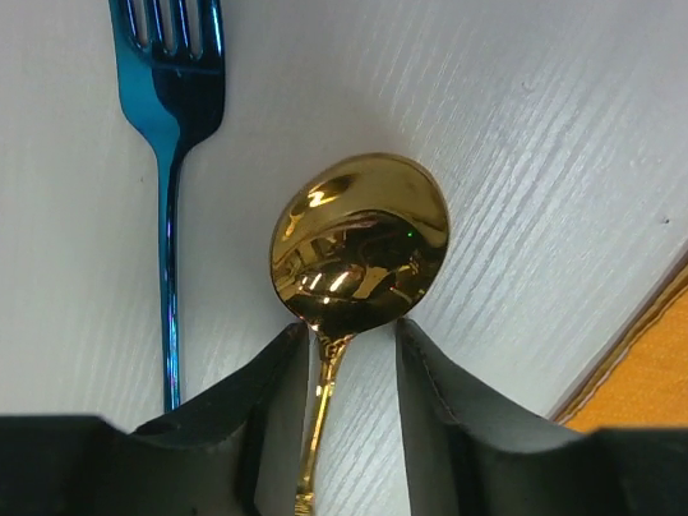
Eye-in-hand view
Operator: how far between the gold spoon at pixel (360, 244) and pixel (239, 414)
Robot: Somewhere around 5.4cm.
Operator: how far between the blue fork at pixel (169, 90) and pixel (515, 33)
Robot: Somewhere around 7.6cm.
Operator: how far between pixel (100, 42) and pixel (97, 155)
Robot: Somewhere around 2.6cm.
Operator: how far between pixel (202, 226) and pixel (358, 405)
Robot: Somewhere around 7.6cm.
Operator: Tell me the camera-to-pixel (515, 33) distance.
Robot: About 10.6cm.
